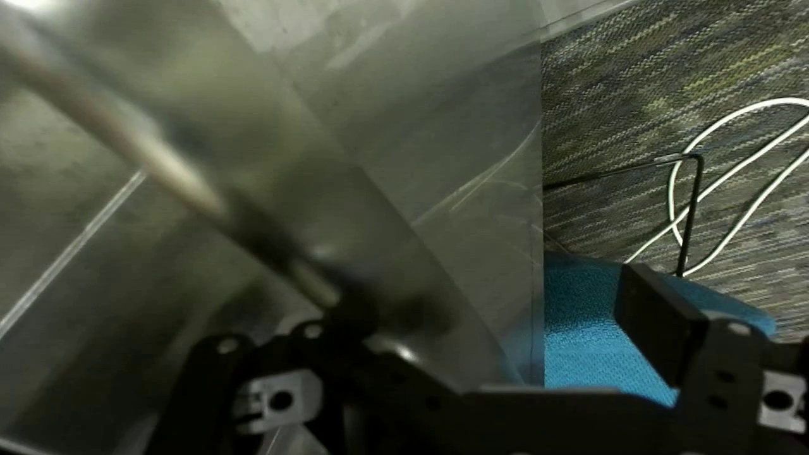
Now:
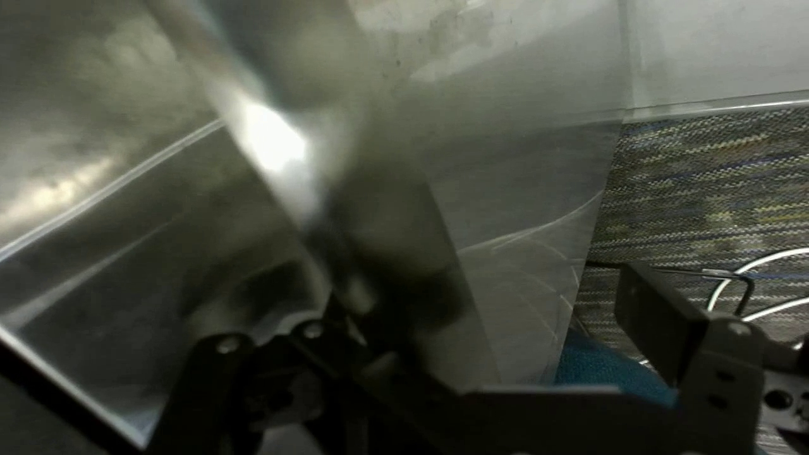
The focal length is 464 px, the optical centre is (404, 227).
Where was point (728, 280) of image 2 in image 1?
[679, 162]
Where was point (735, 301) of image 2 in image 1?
[690, 179]
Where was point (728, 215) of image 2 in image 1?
[662, 100]
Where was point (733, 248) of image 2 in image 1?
[675, 130]
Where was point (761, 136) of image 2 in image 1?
[671, 17]
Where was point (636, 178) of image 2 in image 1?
[570, 91]
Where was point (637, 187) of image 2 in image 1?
[573, 100]
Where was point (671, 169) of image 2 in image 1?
[599, 73]
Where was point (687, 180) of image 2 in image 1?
[616, 79]
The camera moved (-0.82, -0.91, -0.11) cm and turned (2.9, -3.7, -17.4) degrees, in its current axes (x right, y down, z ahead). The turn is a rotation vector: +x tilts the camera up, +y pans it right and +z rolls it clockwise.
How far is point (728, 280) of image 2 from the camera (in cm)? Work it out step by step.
Same point in image 1: (679, 162)
Lens distortion: small
Without the rotation = (679, 162) rotated by (-2.9, 3.7, 17.4) degrees = (724, 276)
Shift in x = 724 - 728 = -4 px, too small to triangulate
Depth ≈ 96.7 cm
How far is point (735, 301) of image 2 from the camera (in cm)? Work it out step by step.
Same point in image 1: (690, 179)
Lens distortion: small
Without the rotation = (690, 179) rotated by (-2.9, 3.7, 17.4) degrees = (731, 297)
Shift in x = 731 - 735 = -4 px, too small to triangulate
Depth ≈ 99.6 cm
